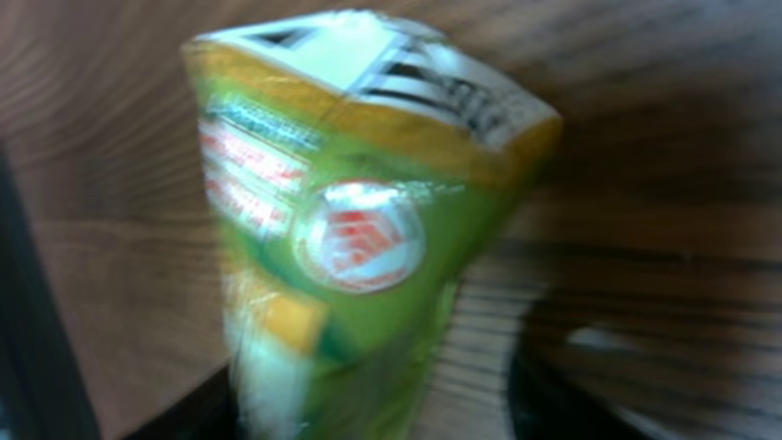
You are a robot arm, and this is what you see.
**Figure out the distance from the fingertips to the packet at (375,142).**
Close to 6 cm.

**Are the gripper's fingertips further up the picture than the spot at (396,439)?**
Yes.

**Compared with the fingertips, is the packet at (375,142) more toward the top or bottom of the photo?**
The packet at (375,142) is closer to the top edge than the fingertips.

